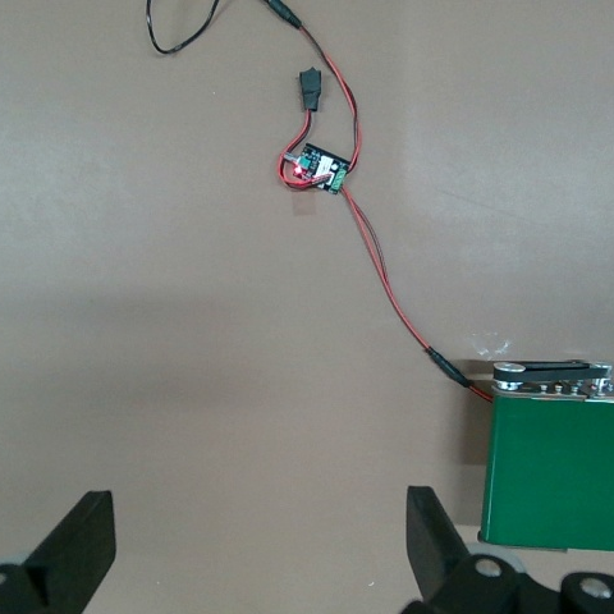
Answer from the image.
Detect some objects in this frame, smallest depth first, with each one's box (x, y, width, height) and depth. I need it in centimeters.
1. black cable connector: [299, 68, 22, 43]; 47.6 cm
2. small circuit board: [294, 143, 55, 51]; 49.2 cm
3. black cable connector: [426, 347, 46, 41]; 52.2 cm

